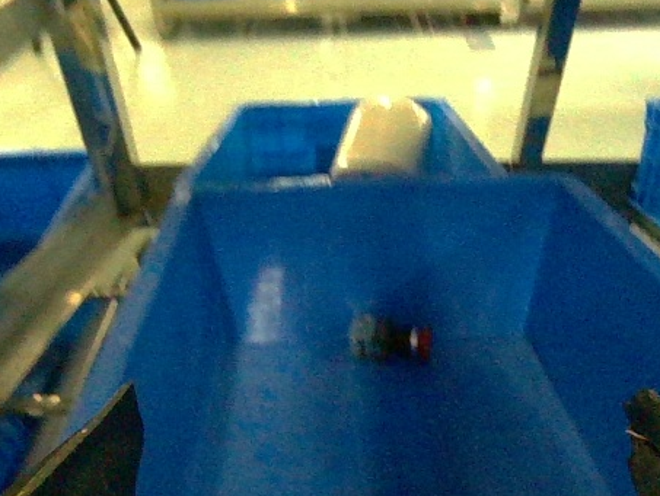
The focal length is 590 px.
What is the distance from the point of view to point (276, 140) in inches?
37.36

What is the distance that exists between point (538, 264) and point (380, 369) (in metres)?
0.181

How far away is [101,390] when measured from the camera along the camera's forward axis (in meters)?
0.289

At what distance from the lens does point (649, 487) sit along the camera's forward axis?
0.305 feet

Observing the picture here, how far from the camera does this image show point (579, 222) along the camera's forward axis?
1.599ft

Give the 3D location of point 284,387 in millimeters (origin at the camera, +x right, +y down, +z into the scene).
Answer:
(-42, 130, 540)

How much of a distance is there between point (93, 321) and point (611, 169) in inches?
32.56

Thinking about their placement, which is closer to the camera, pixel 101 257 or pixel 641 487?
pixel 641 487

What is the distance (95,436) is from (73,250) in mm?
782

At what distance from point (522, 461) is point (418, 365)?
13.7 cm

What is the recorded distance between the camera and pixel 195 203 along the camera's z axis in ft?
1.710

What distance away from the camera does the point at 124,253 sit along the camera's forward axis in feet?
3.002

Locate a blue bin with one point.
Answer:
(595, 295)

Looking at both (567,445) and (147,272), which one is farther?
(567,445)

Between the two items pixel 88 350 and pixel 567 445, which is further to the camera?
pixel 88 350

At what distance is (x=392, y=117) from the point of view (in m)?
0.856

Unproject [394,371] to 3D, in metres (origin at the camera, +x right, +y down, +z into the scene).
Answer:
(0.061, 0.118, 0.555)

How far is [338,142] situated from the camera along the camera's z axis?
3.103ft

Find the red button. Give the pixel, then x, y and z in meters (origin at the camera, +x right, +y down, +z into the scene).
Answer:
(391, 342), at (0.059, 0.091, 0.565)
